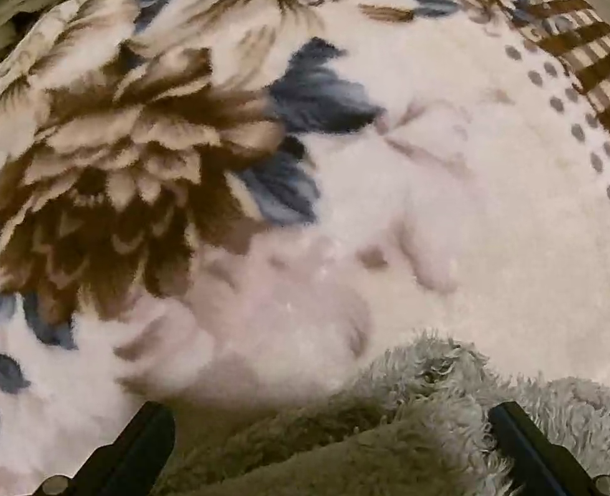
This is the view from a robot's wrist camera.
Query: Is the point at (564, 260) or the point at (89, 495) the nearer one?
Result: The point at (89, 495).
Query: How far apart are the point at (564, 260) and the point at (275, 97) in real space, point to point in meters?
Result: About 0.164 metres.
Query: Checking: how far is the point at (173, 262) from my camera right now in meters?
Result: About 0.163 metres.
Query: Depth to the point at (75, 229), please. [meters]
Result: About 0.169 metres.
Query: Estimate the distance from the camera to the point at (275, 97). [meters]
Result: About 0.184 metres.
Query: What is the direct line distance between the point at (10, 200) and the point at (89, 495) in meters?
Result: About 0.187 metres.
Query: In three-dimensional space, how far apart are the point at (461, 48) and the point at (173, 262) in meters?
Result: About 0.194 metres.
